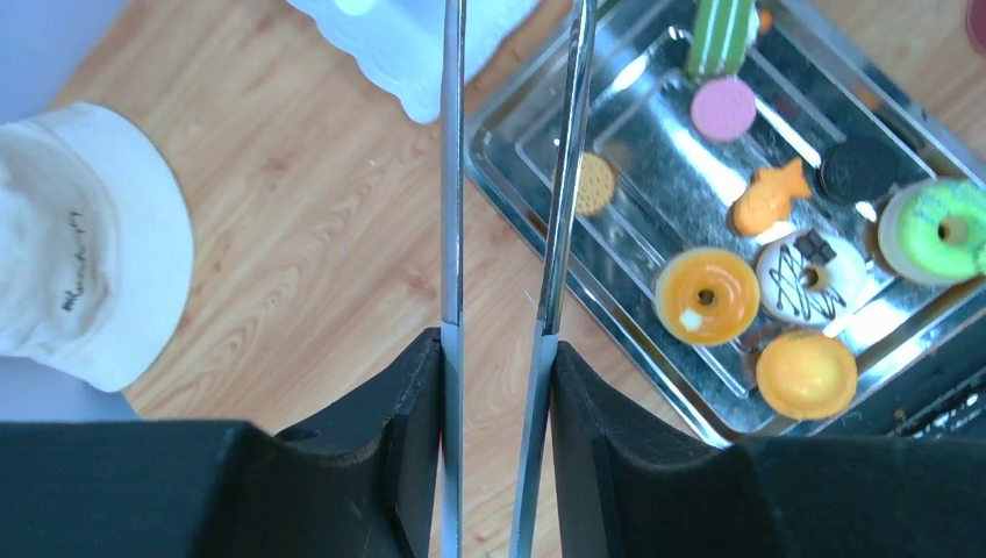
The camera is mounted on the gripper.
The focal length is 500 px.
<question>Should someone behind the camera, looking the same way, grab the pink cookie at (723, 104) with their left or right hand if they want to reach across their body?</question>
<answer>left</answer>
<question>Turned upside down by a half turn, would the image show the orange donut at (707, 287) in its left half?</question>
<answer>yes</answer>
